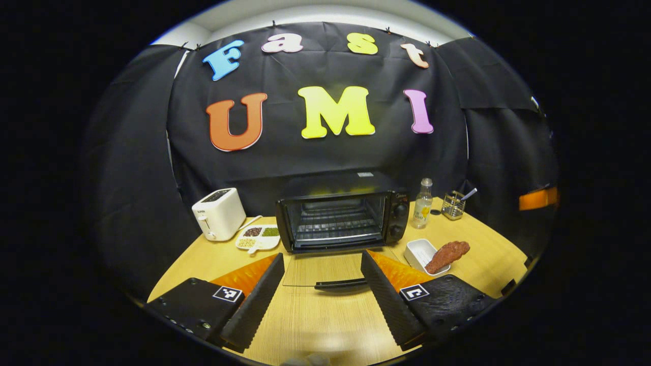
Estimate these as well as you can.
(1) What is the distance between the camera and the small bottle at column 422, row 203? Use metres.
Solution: 0.442 m.
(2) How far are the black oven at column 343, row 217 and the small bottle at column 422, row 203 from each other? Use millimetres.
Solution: 267 mm.
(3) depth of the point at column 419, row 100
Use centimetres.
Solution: 63.2 cm.
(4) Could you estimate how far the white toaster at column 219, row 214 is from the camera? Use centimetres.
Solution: 44.6 cm.
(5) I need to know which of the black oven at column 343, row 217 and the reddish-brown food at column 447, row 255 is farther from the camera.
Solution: The black oven.
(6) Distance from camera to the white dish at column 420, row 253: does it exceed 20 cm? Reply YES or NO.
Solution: YES.
